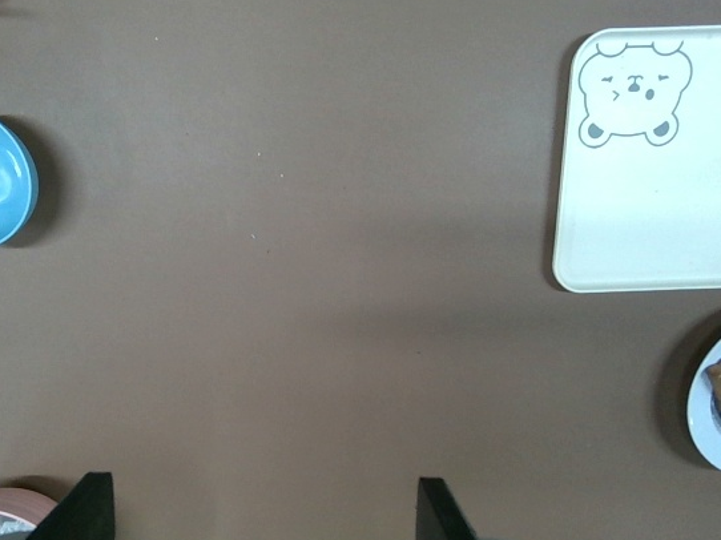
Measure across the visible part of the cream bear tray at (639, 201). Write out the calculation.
Actual size: about 26.8 cm
Opposite edges: (637, 29), (637, 289)
Apparent size = 289 - 29 = 260 px
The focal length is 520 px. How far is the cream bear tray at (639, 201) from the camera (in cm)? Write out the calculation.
Distance from the camera = focal length * actual size / apparent size = 520 * 26.8 / 260 = 53.6 cm
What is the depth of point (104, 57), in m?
0.512
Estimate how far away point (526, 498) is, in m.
0.644
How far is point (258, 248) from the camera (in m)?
0.561
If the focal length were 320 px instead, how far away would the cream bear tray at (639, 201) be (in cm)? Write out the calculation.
Distance from the camera = focal length * actual size / apparent size = 320 * 26.8 / 260 = 33.0 cm
